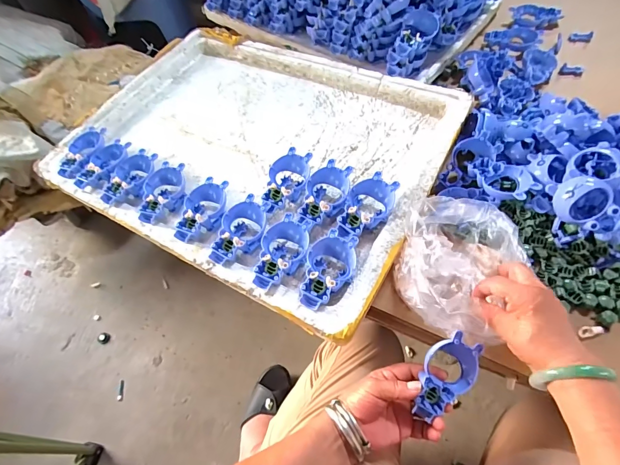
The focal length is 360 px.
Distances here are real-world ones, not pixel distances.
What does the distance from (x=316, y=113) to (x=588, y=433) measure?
543 millimetres

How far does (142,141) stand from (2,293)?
842mm

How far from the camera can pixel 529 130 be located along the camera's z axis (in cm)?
52.6

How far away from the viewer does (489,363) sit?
0.42 metres

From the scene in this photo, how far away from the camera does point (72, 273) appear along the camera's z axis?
106.7cm

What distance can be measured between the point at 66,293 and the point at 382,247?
999 mm

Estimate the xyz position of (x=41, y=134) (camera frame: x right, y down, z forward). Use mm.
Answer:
(-647, -237, 861)

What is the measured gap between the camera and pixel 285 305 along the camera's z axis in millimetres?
426

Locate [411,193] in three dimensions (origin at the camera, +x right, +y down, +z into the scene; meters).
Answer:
(0.139, -0.054, 0.491)

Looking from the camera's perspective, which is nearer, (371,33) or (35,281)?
(371,33)

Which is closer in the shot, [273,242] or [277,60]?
[273,242]

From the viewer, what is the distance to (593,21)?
2.350ft

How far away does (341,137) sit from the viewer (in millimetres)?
584

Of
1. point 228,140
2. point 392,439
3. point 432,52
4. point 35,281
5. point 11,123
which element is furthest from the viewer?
point 35,281

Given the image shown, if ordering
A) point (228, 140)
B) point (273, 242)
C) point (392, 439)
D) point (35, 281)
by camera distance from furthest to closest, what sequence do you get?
1. point (35, 281)
2. point (228, 140)
3. point (273, 242)
4. point (392, 439)

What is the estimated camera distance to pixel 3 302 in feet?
3.44

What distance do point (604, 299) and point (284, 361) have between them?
2.248 feet

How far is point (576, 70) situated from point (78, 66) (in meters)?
1.17

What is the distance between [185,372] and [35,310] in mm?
521

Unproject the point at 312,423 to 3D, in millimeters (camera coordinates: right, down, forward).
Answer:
(3, 208, 388)

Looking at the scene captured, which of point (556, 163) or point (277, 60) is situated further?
point (277, 60)

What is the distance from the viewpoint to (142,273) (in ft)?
3.37

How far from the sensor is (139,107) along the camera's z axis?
68.0 cm
